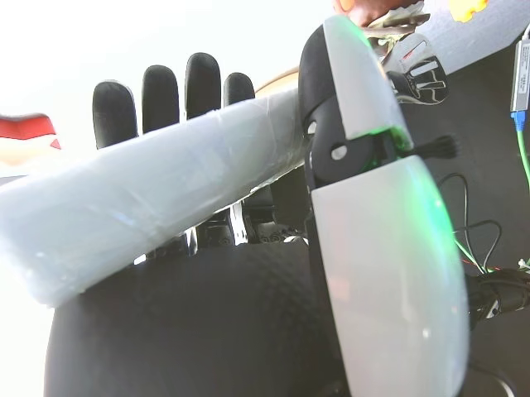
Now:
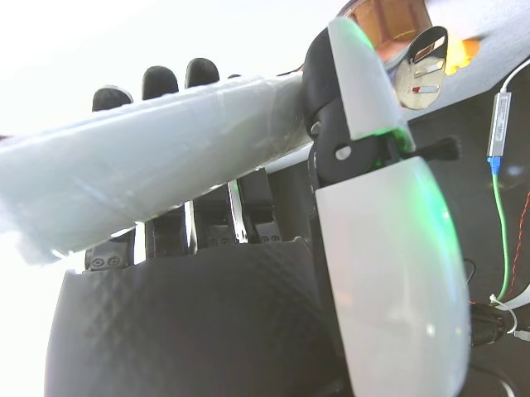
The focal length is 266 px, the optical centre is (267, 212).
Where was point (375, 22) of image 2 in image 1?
out of view
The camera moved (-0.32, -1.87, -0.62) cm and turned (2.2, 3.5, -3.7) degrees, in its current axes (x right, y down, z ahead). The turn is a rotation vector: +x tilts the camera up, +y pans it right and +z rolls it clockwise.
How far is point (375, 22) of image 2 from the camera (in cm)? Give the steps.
Match in image 1: out of view, so can't triangulate
Estimated depth ~ 14.8 cm
